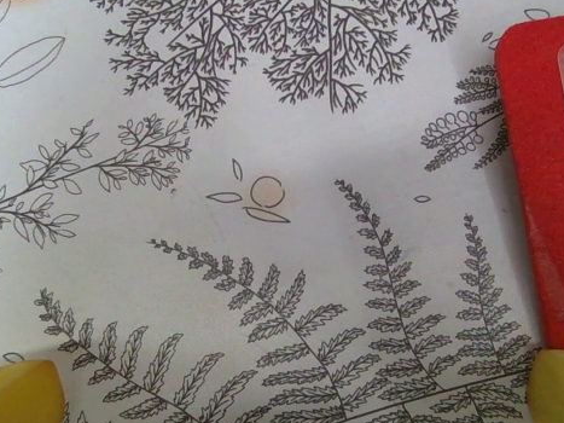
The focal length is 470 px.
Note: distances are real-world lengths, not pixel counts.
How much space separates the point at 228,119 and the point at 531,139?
0.06 meters

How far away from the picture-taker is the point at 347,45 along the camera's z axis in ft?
0.35

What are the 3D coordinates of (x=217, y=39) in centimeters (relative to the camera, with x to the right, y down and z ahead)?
(-1.5, -4.1, 11.0)

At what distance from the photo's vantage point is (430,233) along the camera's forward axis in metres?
0.10

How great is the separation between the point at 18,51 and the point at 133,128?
3.7 cm

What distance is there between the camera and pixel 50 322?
106 mm

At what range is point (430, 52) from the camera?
0.344 feet

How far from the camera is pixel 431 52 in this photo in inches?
4.13

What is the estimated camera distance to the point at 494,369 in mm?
95

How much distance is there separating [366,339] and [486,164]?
4.5 cm

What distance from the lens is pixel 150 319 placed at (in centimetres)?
10.4

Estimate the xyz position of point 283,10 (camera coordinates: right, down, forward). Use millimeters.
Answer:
(0, -47, 110)

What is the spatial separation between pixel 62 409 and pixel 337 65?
0.09 m

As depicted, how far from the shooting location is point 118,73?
0.367 ft

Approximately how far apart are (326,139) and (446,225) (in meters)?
0.03

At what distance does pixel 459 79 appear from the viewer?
10.3cm

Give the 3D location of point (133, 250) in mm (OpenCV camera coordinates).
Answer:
(-33, 9, 106)
